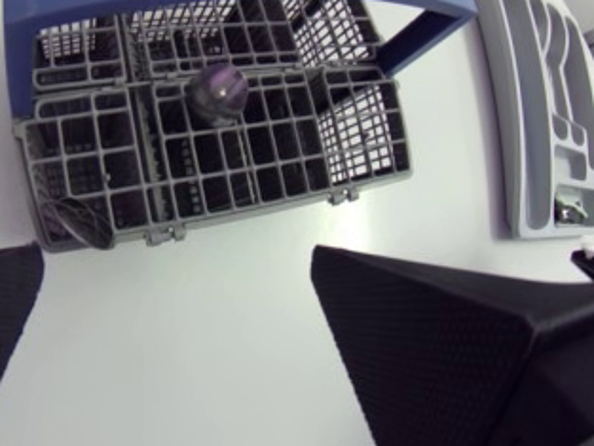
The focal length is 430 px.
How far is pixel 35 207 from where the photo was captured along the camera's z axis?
165mm

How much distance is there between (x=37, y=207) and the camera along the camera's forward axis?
6.49 inches

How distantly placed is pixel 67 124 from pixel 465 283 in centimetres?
17.7

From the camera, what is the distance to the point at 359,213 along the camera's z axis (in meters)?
0.389

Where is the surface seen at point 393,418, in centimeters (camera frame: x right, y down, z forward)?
(2.2, 4.0, 8.2)

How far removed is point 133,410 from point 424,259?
298 mm

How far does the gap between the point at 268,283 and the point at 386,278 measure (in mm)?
266

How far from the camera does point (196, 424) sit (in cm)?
31.1

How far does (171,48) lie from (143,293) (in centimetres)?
18.0

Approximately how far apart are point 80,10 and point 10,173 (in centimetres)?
21.6

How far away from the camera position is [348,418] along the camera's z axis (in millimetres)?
376

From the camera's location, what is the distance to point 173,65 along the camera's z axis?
19.7 centimetres

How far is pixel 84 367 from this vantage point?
274 millimetres

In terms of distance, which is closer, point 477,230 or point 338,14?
point 338,14

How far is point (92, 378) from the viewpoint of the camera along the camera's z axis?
0.907 feet

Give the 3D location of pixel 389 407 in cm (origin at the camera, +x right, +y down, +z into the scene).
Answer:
(2.1, 3.8, 8.3)

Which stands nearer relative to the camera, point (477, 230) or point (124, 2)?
point (124, 2)

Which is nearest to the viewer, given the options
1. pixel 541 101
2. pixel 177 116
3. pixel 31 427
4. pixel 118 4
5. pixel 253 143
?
pixel 118 4

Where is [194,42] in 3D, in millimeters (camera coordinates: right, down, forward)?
(-52, -95, 207)

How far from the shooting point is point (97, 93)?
0.176 meters

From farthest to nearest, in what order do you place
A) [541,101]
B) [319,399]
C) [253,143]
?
[541,101] → [319,399] → [253,143]

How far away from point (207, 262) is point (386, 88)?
7.07 inches

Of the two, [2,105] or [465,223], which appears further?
[465,223]
